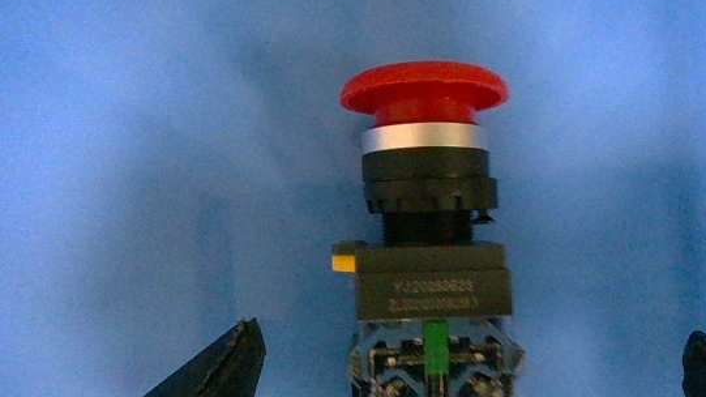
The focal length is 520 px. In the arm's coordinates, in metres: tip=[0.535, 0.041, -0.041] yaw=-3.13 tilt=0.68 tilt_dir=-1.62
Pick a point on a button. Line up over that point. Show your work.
Button: pixel (428, 274)
Going straight down, the gripper lands at: (457, 324)
Error right in the image ≈ -0.006 m
Error up in the image ≈ 0.010 m
Image right, in the arm's axes = (cos(yaw), sin(yaw)) = (cos(-3.13), sin(-3.13)) = (-1.000, -0.012)
Image up, in the arm's axes = (-sin(yaw), cos(yaw)) = (0.012, -1.000)
Move = error right × image right + error up × image up = -0.006 × (-1.000, -0.012) + 0.010 × (0.012, -1.000) = (0.006, -0.010) m
Target = tip + move = (0.535, 0.041) + (0.006, -0.010) = (0.541, 0.031) m
Length of the move = √(0.006² + (-0.010)²) = 0.012 m
Lined up already (within 0.02 m)? 0.012 < 0.02, so yes
